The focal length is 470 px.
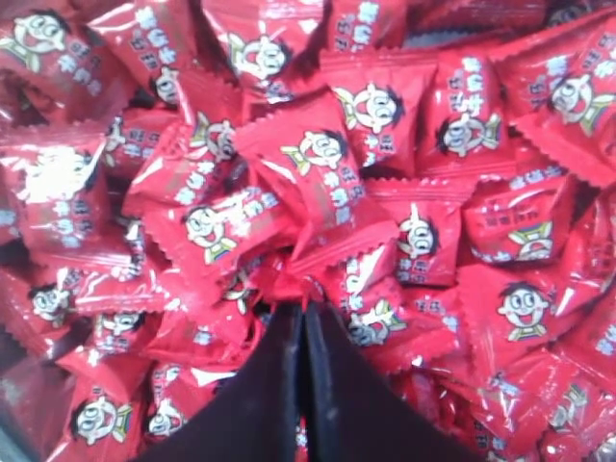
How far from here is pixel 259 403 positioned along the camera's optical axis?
0.07 m

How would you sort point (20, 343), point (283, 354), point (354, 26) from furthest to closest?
point (20, 343) > point (354, 26) > point (283, 354)

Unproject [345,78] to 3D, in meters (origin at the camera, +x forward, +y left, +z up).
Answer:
(0.119, -0.010, 0.033)

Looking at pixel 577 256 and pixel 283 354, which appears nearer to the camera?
pixel 283 354

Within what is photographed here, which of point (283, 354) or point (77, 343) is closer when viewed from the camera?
point (283, 354)

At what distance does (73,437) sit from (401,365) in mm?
94

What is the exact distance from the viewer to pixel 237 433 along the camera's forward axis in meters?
0.07

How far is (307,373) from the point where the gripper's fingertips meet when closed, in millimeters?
19

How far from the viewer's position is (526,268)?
13.9 cm

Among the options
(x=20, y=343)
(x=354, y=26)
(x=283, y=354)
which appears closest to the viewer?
(x=283, y=354)

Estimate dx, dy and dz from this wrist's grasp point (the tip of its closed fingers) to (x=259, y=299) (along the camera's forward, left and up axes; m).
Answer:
(0.014, 0.013, 0.007)

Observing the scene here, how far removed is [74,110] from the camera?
0.405 feet

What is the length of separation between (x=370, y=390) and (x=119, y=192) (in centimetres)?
9.2

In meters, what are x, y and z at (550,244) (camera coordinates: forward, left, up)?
(0.125, -0.064, -0.009)

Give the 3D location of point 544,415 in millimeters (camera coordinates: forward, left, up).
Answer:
(136, -67, -58)

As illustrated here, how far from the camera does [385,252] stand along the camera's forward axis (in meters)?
0.12

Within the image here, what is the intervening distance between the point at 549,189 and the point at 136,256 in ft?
0.37

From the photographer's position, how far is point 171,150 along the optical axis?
0.13 m

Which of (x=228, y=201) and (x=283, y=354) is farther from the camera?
(x=228, y=201)

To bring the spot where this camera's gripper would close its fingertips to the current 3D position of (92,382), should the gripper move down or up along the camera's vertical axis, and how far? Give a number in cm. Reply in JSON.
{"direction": "down", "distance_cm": 2.0}

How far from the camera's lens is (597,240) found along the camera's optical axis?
0.406 feet

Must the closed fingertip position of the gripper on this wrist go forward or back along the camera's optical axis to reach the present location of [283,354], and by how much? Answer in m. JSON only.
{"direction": "back", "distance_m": 0.031}

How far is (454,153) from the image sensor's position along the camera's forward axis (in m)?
0.13

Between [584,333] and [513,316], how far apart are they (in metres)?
0.03

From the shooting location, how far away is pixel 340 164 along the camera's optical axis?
0.386ft

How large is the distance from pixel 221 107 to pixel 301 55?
2.8 cm

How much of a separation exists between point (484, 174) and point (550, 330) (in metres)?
0.05
